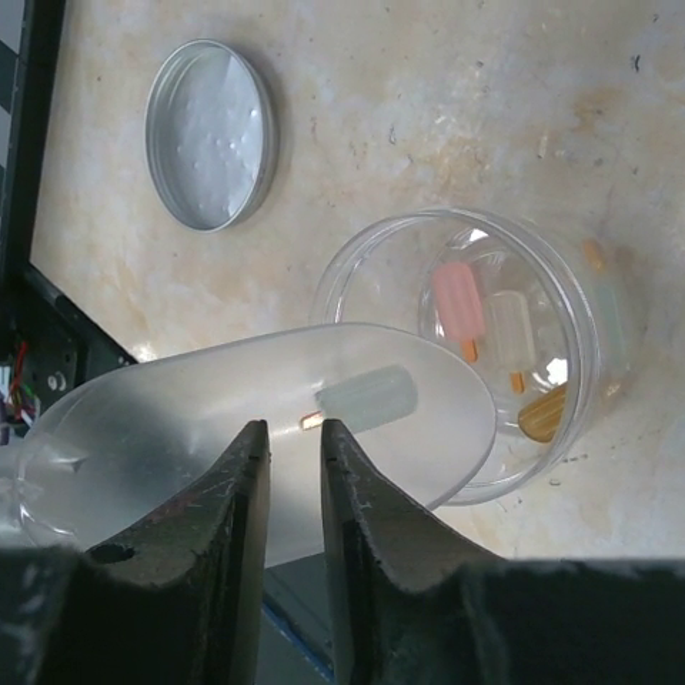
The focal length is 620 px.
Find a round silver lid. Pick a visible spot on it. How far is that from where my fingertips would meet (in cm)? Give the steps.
Where the fingertips would meet: at (295, 432), depth ≈ 14.9 cm
Round silver lid: at (210, 132), depth ≈ 29.5 cm
Ahead = object depth − fingertip depth = 29.5 − 14.9 = 14.6 cm
Right of the fingertips ≈ -4.4 cm
Down from the fingertips ≈ -12.3 cm
Distance = √(ahead² + right² + down²) = √(14.6² + (-4.4)² + (-12.3)²) = 19.6 cm
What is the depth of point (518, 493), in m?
0.226
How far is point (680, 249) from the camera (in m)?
0.178
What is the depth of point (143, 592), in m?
0.041
